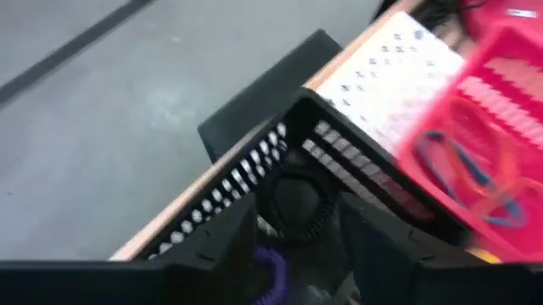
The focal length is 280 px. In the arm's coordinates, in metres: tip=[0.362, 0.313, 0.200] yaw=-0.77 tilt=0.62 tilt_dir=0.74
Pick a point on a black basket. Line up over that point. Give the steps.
Black basket: pixel (311, 130)
Spot straight below the gripper: (285, 213)
Offset right in the image ≈ 0.013 m
Offset up in the image ≈ 0.044 m
Image right, in the arm's axes = (cos(yaw), sin(yaw)) = (cos(-0.77), sin(-0.77)) = (0.718, -0.696)
Image up, in the arm's axes = (-sin(yaw), cos(yaw)) = (0.696, 0.718)
Move = offset right * image right + offset up * image up = 0.013 * (0.718, -0.696) + 0.044 * (0.696, 0.718) = (0.040, 0.023) m
Goal = tip + move = (0.362, 0.313) + (0.040, 0.023) = (0.402, 0.336) m
Length of the move = sqrt(0.040^2 + 0.023^2) = 0.046 m
Lined up to begin with (within 0.02 m)? 0.046 >= 0.02, so no
